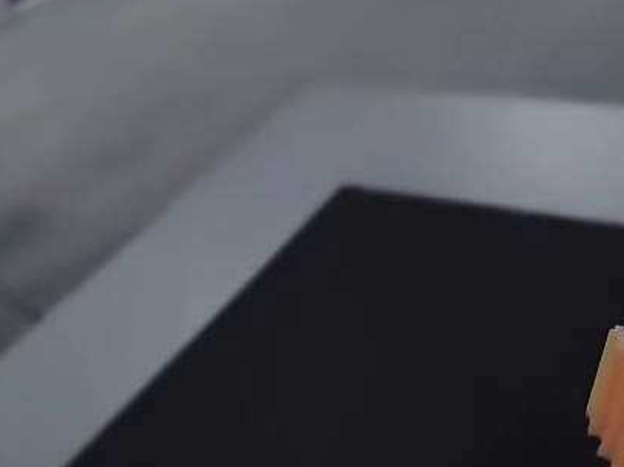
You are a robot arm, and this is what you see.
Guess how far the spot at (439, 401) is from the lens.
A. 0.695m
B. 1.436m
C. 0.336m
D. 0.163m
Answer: A. 0.695m
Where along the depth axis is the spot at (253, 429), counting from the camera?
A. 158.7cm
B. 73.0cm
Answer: B. 73.0cm
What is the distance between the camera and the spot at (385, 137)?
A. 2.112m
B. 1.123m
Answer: B. 1.123m
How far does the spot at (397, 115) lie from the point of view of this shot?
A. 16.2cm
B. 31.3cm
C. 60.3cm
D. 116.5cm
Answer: D. 116.5cm
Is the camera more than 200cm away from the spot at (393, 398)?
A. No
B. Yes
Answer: A. No
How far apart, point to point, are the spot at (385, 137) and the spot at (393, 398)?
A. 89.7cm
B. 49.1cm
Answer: B. 49.1cm
